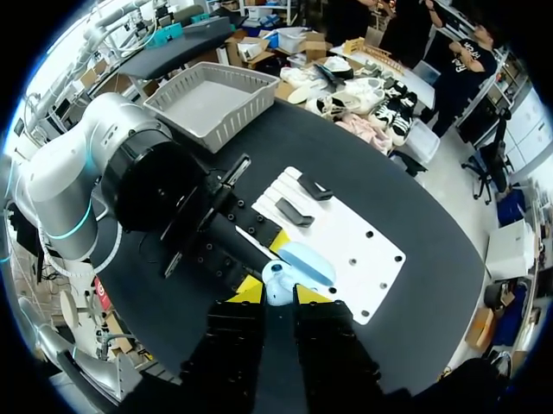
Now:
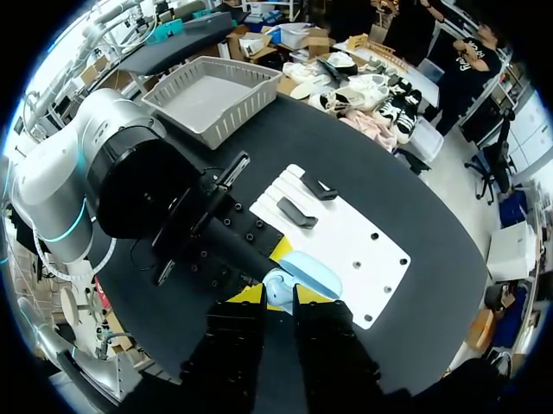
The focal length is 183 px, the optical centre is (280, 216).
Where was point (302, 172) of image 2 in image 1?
[299, 174]
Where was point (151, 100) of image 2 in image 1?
[153, 104]
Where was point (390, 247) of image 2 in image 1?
[384, 245]
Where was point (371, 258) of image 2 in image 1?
[366, 255]
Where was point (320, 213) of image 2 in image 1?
[316, 212]
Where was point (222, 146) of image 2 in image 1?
[222, 149]
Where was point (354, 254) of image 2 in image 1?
[350, 251]
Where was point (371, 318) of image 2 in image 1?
[368, 314]
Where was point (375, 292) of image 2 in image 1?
[371, 289]
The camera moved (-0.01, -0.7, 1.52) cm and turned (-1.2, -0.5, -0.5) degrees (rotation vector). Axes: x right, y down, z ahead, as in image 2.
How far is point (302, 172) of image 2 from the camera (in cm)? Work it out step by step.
Match in image 1: (299, 174)
Lens distortion: small
Without the rotation = (299, 174) rotated by (1.2, 0.5, 0.5) degrees = (301, 170)
Disparity in y = 170 − 172 = -2 px, too small to triangulate
Estimated depth ≈ 32.4 cm
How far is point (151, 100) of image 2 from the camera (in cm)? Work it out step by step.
Match in image 1: (153, 104)
Lens distortion: too large to triangulate
Estimated depth ≈ 36.1 cm
